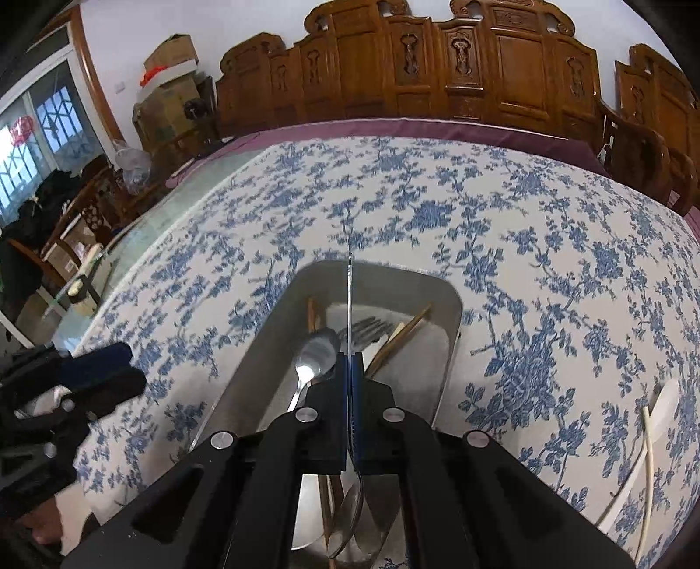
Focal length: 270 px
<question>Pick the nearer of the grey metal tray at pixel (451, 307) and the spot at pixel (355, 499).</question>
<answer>It looks like the spot at pixel (355, 499) is nearer.</answer>
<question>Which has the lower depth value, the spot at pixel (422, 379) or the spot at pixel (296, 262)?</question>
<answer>Going with the spot at pixel (422, 379).</answer>
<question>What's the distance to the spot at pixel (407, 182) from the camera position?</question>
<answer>The depth is 36.0 cm.</answer>
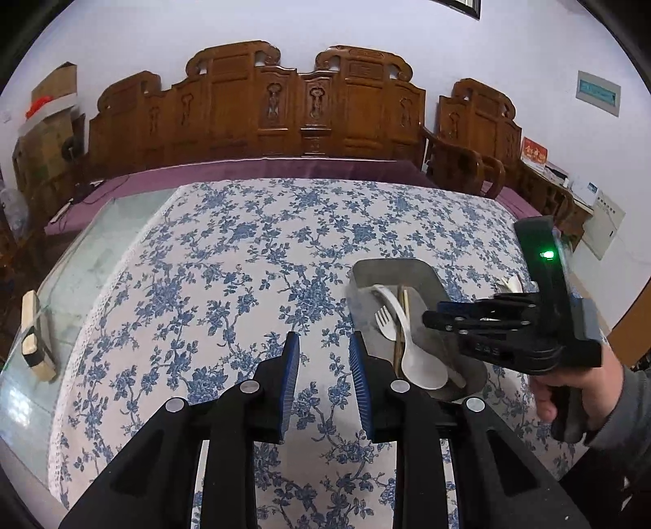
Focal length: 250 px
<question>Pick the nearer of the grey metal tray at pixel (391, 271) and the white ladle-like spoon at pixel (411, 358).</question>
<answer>It looks like the white ladle-like spoon is nearer.</answer>
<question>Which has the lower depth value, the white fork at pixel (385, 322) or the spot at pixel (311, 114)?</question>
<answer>Going with the white fork at pixel (385, 322).</answer>
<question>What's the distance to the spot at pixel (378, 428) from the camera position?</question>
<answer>The depth is 6.2 cm.</answer>
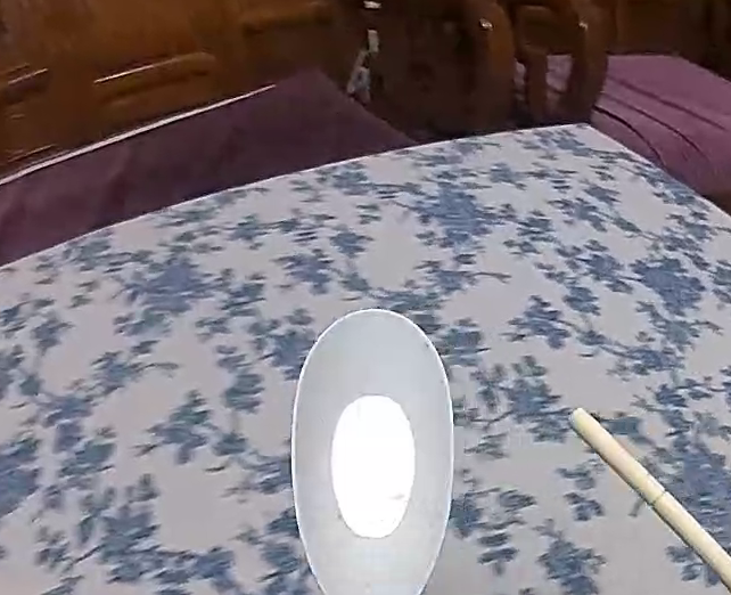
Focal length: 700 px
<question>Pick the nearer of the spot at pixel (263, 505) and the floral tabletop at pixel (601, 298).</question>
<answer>It looks like the spot at pixel (263, 505) is nearer.</answer>
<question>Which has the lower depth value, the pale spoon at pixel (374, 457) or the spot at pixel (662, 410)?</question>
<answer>Going with the pale spoon at pixel (374, 457).</answer>
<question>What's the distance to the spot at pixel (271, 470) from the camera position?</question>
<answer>The depth is 35.5 cm.</answer>
